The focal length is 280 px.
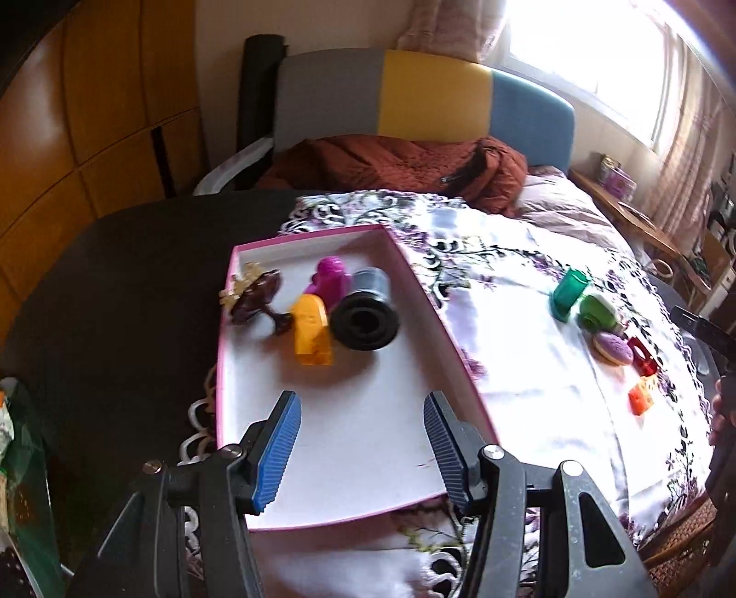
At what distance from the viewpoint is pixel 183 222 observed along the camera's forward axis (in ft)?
1.374

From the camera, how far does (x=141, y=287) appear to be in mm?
307

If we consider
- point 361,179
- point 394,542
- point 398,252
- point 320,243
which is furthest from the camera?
point 361,179

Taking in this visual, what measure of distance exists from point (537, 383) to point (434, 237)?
0.813 feet

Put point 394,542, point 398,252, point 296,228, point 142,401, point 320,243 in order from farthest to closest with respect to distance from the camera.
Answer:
point 296,228 → point 320,243 → point 398,252 → point 142,401 → point 394,542

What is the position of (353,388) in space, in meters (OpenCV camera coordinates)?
(-0.007, 0.055, 0.229)

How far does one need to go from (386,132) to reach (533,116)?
0.558 m

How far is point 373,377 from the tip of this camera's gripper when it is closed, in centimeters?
10.7

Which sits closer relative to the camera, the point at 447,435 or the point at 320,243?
the point at 447,435

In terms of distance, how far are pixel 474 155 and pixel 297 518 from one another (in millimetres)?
858

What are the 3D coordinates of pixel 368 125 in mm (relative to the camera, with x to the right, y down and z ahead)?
(23, -660, 787)

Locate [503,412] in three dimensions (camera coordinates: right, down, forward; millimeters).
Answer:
(125, 80, 218)

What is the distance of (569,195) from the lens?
1.913 ft

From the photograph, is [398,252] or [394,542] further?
[398,252]

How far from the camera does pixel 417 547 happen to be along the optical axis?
147 mm

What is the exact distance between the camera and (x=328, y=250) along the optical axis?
0.344 metres

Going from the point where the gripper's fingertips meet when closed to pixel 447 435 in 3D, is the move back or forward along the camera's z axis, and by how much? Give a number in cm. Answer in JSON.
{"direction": "back", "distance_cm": 4.6}

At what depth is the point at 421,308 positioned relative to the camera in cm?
27.1

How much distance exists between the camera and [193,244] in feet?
1.214

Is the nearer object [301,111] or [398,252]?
[398,252]

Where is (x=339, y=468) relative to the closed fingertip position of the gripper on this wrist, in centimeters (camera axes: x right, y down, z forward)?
(-1.6, 7.1, 5.5)

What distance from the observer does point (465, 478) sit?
2.65 inches

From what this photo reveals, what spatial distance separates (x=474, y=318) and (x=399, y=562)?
24.4 centimetres

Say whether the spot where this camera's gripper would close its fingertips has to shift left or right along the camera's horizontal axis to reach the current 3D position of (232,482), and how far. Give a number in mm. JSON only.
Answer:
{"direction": "left", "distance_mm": 35}

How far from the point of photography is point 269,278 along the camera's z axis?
0.233 meters

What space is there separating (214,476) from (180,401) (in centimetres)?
19.8

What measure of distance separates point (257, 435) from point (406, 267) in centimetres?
24.6
